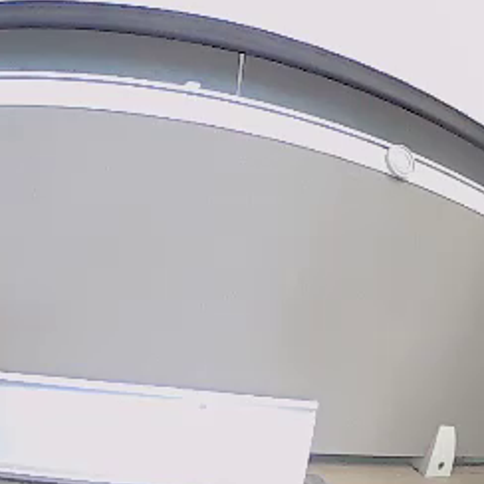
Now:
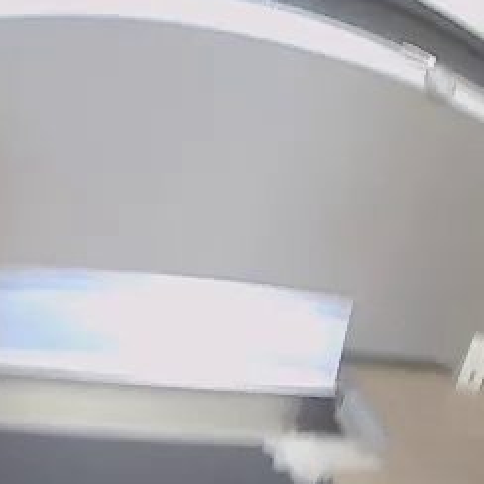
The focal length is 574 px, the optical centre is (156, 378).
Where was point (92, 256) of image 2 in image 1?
[70, 363]
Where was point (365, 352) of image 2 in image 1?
[332, 454]
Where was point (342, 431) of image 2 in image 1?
out of view
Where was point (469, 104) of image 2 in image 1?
[429, 178]
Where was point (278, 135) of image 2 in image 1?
[245, 240]
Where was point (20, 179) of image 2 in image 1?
[5, 283]
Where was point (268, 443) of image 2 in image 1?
out of view
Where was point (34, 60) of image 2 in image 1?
[21, 162]
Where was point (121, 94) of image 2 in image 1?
[100, 200]
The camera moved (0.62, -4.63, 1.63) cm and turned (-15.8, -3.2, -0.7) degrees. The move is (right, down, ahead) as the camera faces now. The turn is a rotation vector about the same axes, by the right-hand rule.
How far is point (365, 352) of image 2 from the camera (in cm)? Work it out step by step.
In image 1: (332, 454)
Lens distortion: too large to triangulate
Depth ≈ 52.3 cm
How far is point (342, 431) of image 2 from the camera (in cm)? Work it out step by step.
In image 1: out of view, so can't triangulate
Depth ≈ 46.0 cm
